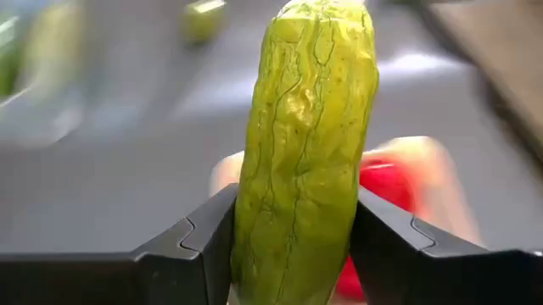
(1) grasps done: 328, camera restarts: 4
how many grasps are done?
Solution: 328 grasps
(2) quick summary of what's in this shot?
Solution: A bumpy yellow-green item that looks like a pickle is between two black gripper jaws, over a grey surface with blurry red, green and brown items behind.
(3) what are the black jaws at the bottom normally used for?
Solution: gripping and holding things
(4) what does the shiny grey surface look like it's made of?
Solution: metal, by the look of it
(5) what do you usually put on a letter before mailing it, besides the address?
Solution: a postage stamp
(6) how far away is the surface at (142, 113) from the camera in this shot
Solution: The estimated depth of the surface at (142, 113) from the camera is 338 mm.
